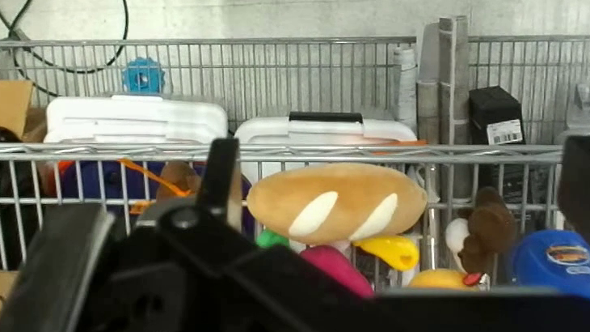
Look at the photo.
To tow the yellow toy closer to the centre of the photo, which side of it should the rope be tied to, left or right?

left

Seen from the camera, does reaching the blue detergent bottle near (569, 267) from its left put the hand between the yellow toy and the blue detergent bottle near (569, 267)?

yes

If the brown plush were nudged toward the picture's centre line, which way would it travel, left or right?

left

